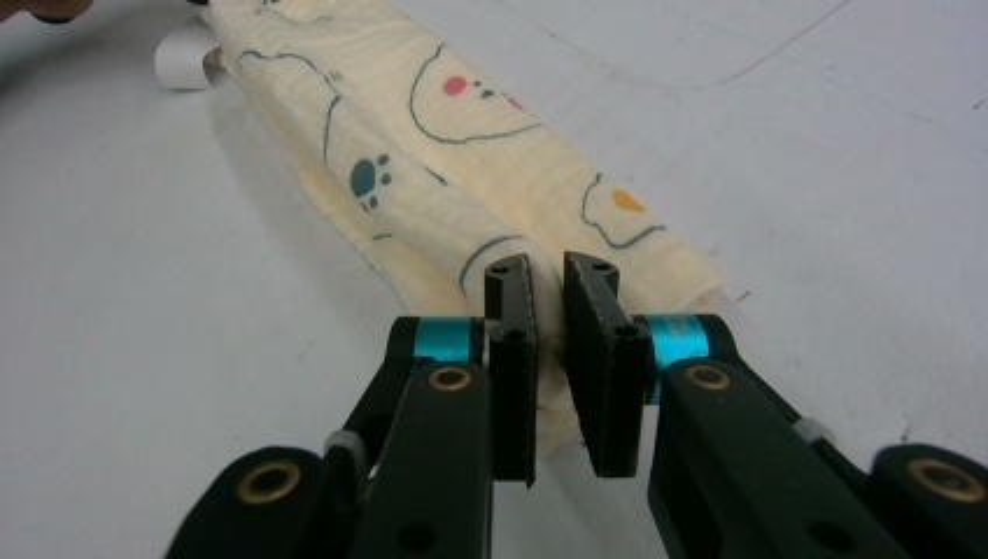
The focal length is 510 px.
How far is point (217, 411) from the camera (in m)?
0.146
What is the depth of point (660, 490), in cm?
7.2
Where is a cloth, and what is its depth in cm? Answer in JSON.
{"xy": [448, 182], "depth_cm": 14.6}
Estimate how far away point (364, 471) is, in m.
0.065
